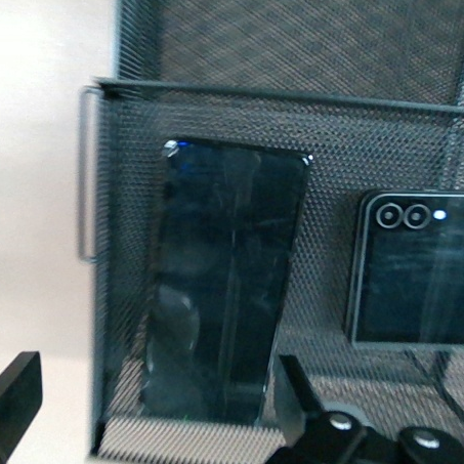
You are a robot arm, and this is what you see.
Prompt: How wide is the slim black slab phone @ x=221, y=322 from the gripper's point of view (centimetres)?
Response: 6.7 centimetres or so.

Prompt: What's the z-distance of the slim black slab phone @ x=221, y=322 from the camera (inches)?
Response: It's roughly 8.4 inches from the lens.

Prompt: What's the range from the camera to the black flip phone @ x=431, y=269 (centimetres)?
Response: 19.8 centimetres or so.

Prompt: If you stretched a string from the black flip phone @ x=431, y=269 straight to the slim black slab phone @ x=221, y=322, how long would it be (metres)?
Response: Approximately 0.110 metres.

